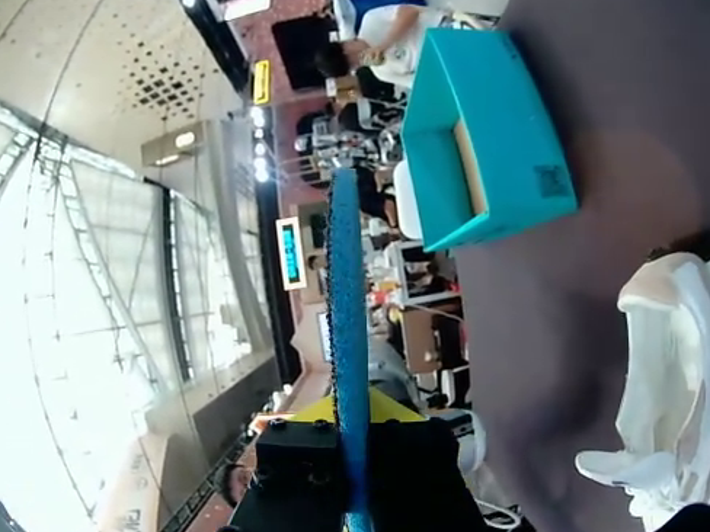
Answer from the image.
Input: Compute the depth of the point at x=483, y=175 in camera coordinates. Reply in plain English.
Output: From the viewpoint of this photo, the point at x=483, y=175 is 31.4 cm away.
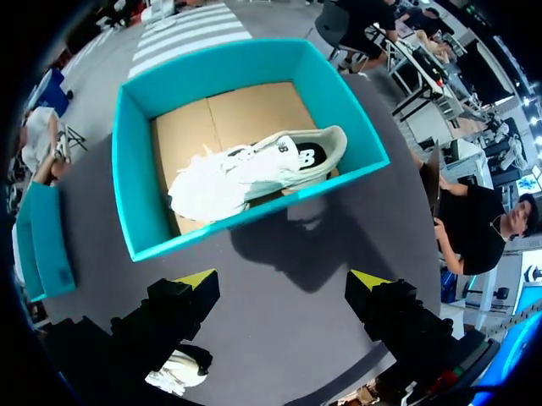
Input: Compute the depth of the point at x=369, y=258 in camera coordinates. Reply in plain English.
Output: From the viewpoint of this photo, the point at x=369, y=258 is 35.9 cm away.
